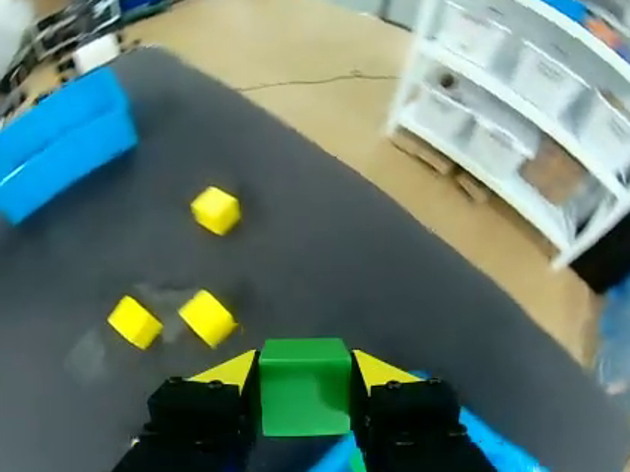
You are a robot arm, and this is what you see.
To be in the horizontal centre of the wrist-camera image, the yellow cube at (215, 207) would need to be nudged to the right.
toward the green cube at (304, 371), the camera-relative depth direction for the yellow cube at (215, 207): closer
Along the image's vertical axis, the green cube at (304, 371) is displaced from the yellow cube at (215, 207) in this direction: down.
